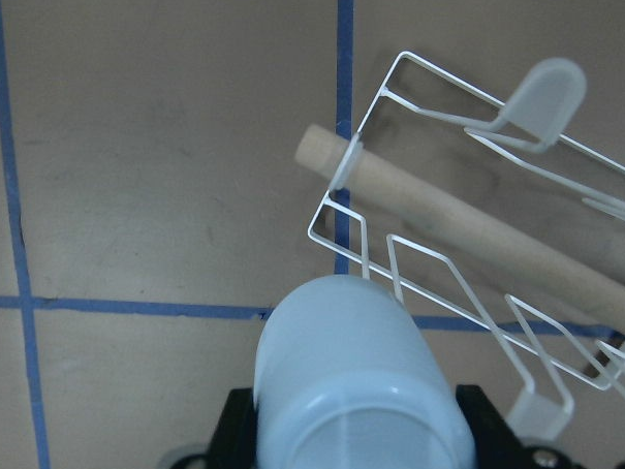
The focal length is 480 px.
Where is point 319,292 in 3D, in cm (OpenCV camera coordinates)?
(0.3, 2.1, 17.4)

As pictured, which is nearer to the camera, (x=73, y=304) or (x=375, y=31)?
(x=375, y=31)

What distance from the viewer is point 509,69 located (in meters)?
0.296

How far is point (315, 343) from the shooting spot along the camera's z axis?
141mm

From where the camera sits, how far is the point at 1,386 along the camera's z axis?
38.3cm

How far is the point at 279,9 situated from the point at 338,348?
24.6 centimetres

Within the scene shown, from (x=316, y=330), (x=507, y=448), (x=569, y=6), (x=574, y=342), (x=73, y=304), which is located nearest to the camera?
(x=507, y=448)

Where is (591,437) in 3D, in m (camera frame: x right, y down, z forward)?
(0.200, 0.146, 0.337)

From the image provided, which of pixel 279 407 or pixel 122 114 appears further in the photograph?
pixel 122 114

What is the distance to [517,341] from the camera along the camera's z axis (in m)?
0.330

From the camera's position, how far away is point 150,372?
0.366 meters

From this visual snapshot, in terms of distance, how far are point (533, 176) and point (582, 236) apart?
2.06 inches

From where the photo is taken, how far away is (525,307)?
325mm

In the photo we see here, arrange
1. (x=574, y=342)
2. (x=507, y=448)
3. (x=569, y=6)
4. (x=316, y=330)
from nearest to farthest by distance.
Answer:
1. (x=507, y=448)
2. (x=316, y=330)
3. (x=569, y=6)
4. (x=574, y=342)

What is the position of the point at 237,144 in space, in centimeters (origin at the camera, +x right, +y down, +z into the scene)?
(-5.1, -6.1, 32.4)

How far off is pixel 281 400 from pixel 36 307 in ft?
1.030

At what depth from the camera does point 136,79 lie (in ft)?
1.061

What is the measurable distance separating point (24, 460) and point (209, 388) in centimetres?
17.6

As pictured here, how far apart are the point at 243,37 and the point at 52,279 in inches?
8.86

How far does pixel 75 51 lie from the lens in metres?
0.324

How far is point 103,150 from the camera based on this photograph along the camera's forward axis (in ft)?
1.100

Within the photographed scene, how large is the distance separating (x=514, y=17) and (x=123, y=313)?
33.5cm
